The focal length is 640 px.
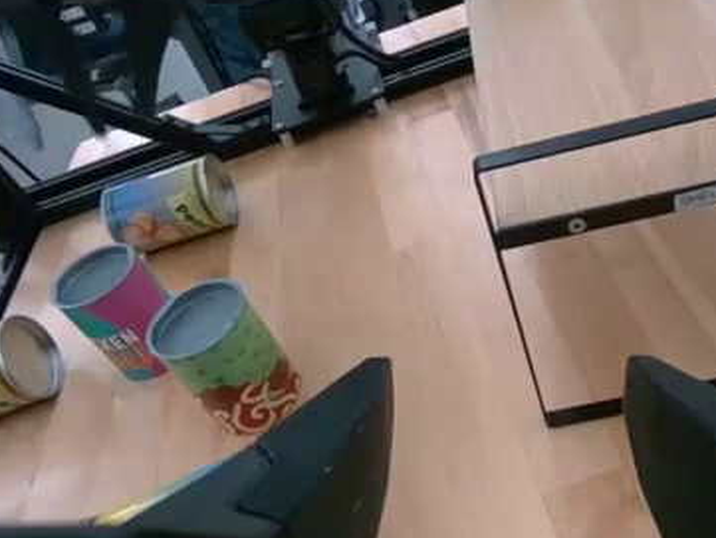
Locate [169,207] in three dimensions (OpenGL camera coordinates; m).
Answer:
(-0.161, 0.054, -0.597)

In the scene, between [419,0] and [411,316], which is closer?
[411,316]

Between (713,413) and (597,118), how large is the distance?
0.255 m

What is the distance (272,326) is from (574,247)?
9.24 inches

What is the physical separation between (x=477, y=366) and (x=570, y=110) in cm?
17.3

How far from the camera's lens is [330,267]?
21.09 inches

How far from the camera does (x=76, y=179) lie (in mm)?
766

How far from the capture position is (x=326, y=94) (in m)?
0.700

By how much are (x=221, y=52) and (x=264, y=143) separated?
1.331 m

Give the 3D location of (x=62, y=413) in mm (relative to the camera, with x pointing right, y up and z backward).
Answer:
(-220, -110, -524)

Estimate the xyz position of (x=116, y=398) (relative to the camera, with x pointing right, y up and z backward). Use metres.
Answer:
(-0.178, -0.097, -0.514)

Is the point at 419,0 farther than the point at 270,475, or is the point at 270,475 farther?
the point at 419,0

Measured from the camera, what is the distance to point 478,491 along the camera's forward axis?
0.348 m

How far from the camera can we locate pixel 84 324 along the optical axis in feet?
1.577

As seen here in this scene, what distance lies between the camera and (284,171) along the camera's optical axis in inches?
26.52

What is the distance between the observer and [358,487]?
0.261 feet

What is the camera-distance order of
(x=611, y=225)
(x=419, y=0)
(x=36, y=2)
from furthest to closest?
1. (x=419, y=0)
2. (x=36, y=2)
3. (x=611, y=225)

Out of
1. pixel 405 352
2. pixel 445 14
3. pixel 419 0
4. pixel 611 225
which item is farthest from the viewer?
pixel 419 0

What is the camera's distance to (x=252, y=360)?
40.9 centimetres

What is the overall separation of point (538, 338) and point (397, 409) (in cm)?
10.1

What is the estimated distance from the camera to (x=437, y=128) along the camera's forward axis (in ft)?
2.079

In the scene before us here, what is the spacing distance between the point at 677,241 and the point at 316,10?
1.353 feet
